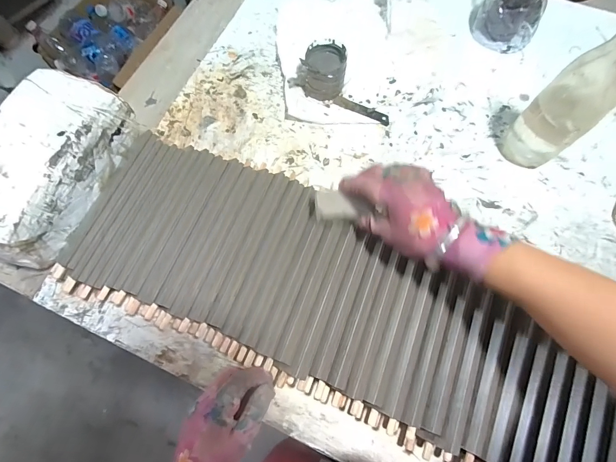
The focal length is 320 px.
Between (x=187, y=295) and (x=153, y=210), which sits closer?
(x=187, y=295)

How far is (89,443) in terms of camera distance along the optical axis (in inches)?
48.46

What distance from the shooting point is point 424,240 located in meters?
0.302

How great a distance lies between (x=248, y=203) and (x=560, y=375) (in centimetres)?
39.0

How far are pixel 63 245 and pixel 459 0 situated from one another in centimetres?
75.2

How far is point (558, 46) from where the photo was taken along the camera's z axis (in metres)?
0.553

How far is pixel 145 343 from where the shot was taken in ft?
1.321

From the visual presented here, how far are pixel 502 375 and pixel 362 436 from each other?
0.164 meters

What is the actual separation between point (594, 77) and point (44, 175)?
2.061ft

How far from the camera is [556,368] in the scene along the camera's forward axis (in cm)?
33.6

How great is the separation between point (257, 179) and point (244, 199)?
0.032 meters

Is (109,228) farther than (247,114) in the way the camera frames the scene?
No

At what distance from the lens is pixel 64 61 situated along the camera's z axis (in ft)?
3.567

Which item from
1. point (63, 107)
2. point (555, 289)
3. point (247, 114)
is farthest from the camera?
point (247, 114)

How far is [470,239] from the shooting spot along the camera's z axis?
0.286 metres

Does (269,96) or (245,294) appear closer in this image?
(245,294)

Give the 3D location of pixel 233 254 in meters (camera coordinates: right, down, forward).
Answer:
(-0.090, 0.028, 0.389)

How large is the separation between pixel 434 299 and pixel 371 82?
0.365 metres

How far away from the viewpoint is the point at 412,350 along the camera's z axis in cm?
34.7

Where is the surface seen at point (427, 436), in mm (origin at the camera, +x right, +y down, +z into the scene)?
(122, 209, 329)

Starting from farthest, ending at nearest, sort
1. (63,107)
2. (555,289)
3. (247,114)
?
(247,114) > (63,107) > (555,289)

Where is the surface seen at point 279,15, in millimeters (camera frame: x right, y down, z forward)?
(-51, -384, 577)

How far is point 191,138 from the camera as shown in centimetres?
50.4
